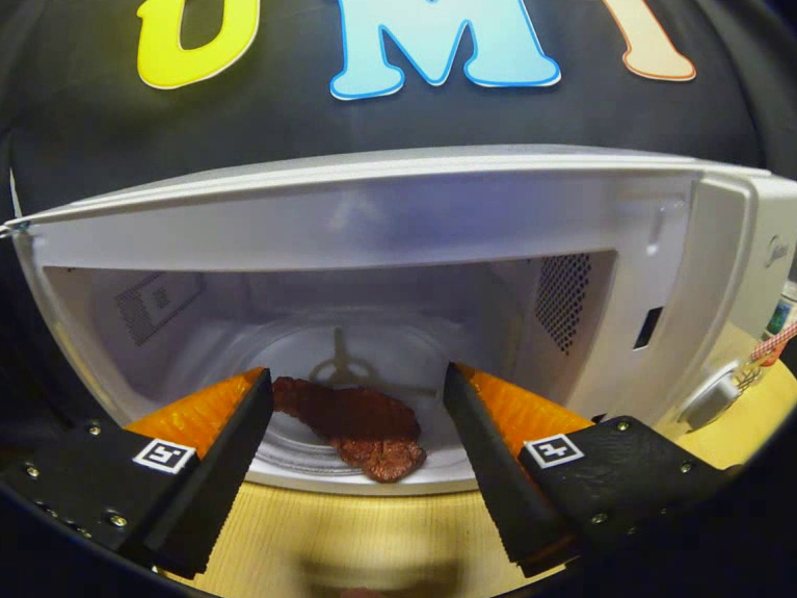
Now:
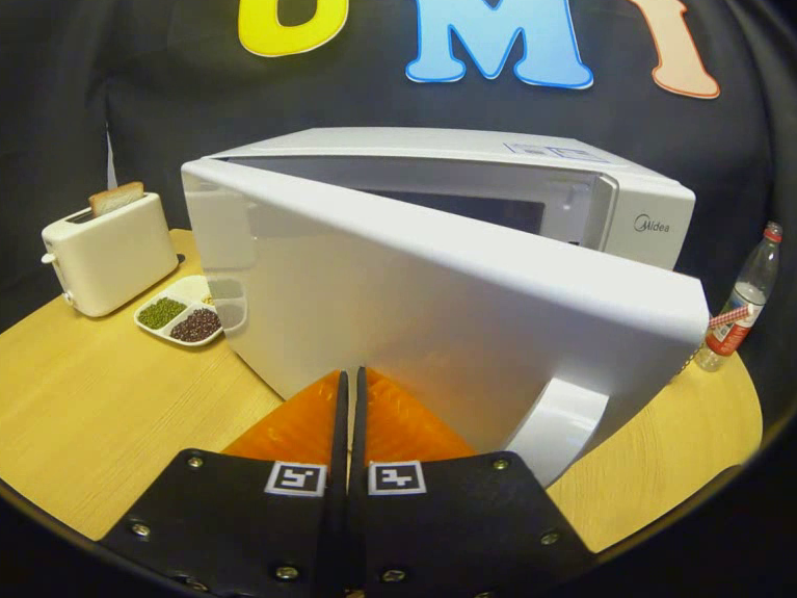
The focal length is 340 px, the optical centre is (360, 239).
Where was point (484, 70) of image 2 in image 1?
[428, 75]
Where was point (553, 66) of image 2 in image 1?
[511, 61]
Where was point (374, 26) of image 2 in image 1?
[291, 39]
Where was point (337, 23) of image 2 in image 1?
[245, 39]
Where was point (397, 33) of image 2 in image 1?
[318, 44]
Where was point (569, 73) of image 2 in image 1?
[532, 68]
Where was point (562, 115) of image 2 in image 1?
[529, 120]
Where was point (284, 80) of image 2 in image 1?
[192, 115]
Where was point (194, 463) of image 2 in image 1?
on the gripper
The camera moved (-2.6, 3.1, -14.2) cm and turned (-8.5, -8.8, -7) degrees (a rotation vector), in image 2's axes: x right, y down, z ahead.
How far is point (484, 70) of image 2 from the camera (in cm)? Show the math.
In image 1: (428, 75)
Lens distortion: too large to triangulate
Depth: about 51.8 cm
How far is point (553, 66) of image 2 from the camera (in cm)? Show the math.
In image 1: (511, 61)
Lens distortion: too large to triangulate
Depth: about 45.6 cm
